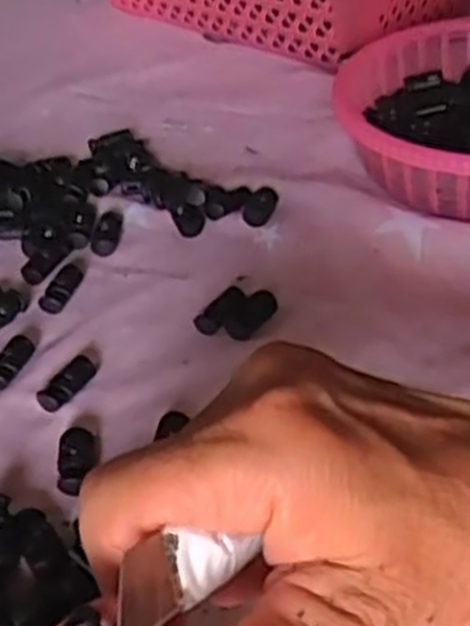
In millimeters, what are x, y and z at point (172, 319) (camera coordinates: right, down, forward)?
(-29, 3, 419)

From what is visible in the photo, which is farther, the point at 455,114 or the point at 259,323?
the point at 455,114

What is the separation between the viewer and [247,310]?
410mm

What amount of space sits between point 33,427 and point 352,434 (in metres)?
0.202

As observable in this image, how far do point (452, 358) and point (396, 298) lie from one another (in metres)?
0.044

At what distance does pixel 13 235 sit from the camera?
0.477 metres

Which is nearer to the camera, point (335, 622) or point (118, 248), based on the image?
point (335, 622)

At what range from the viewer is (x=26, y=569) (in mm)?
316

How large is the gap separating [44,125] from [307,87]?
0.562ft

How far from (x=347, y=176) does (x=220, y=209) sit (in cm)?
7.8

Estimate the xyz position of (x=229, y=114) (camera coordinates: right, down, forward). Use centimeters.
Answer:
(-0.4, -12.4, 56.1)

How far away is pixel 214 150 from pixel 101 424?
0.711 ft

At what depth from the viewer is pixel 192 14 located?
643 mm

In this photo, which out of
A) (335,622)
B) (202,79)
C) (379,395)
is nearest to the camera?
(335,622)

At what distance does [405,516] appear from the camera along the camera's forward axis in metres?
0.201

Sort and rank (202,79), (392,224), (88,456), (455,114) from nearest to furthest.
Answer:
(88,456) → (392,224) → (455,114) → (202,79)

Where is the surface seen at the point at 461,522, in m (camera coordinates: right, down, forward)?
(0.053, 0.049, 0.208)

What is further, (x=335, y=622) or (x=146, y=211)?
(x=146, y=211)

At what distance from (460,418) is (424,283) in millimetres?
196

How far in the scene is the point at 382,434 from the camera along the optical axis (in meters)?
0.210

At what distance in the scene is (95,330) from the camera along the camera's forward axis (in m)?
0.413

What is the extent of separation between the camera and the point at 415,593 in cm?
20.3

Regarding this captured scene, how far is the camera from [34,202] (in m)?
0.485
